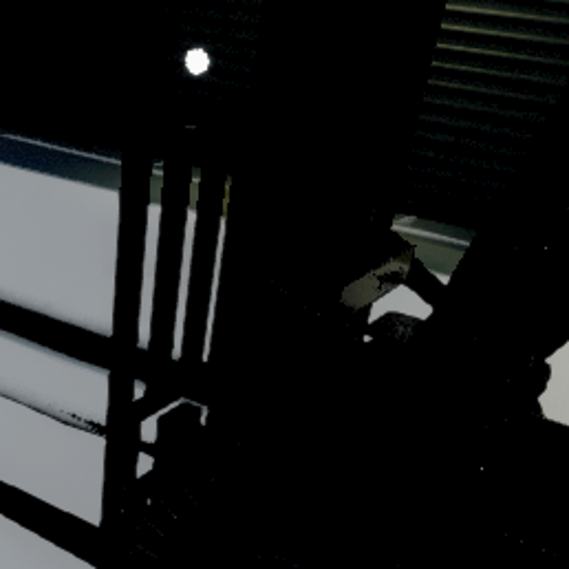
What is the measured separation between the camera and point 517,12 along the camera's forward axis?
619 cm

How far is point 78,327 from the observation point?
3142 mm

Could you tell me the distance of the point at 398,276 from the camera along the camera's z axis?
1.95 metres

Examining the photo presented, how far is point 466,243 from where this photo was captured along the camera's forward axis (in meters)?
6.00

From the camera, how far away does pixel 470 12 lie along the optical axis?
631 cm
